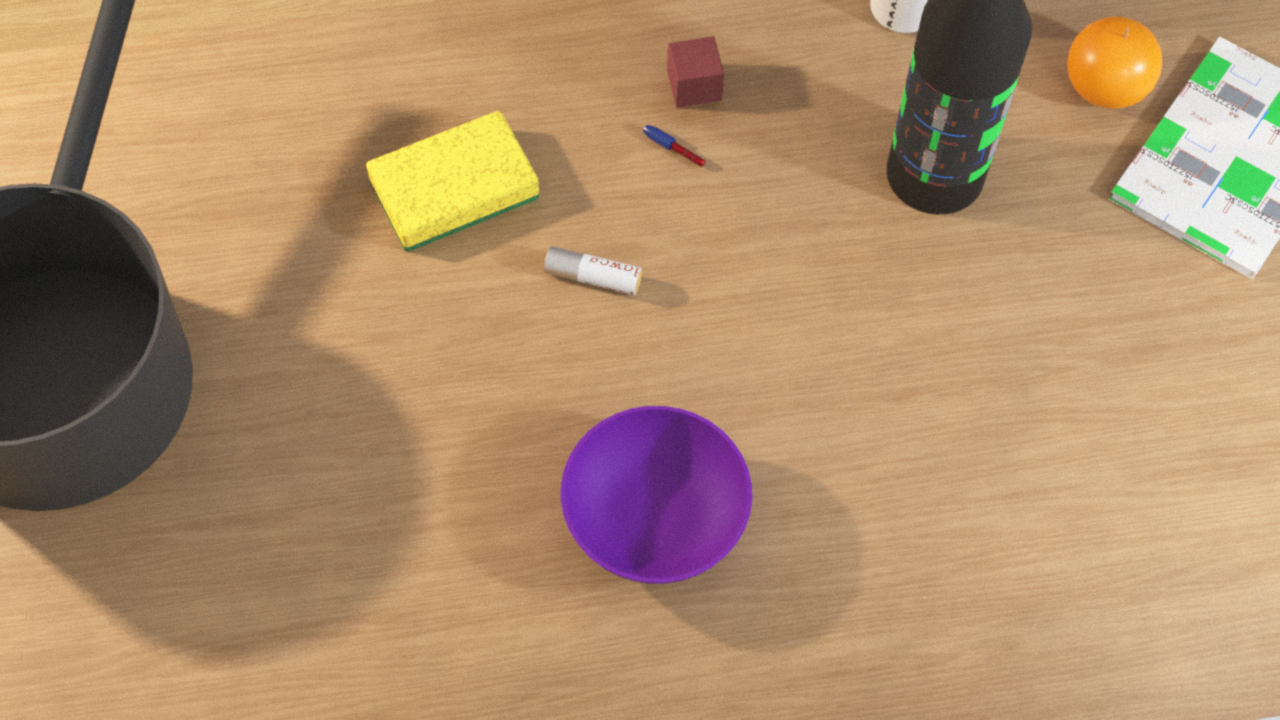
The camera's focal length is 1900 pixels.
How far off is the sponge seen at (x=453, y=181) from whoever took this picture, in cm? 142 centimeters
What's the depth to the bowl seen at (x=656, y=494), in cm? 133 centimeters
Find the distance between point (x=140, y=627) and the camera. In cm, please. 129 centimeters
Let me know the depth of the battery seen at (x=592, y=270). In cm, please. 140 centimeters
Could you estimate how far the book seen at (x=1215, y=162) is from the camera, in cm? 146 centimeters
